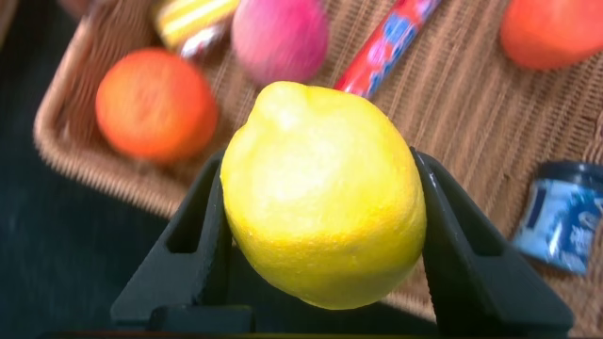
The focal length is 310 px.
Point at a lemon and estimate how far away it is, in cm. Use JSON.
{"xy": [325, 201], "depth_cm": 8.1}
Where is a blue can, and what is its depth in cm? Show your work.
Location: (553, 238)
Edge pixels: (547, 263), (576, 162)
Apparent span = sqrt((576 - 547)^2 + (263 - 162)^2) = 105 px
True span ≈ 8.1 cm
Depth = focal length * true span / apparent span = 310 * 8.1 / 105 = 23.9 cm
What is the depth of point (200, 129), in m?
0.197
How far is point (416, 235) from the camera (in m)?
0.096
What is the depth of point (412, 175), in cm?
9.5
